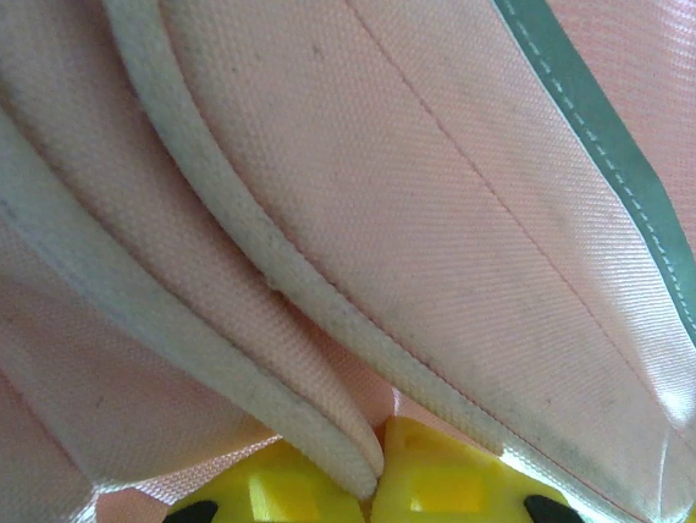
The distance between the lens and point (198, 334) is 7 cm.
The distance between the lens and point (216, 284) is 7 cm.
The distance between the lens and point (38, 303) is 8 cm.
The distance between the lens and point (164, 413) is 8 cm.
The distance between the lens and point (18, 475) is 8 cm.
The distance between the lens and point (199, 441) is 8 cm.
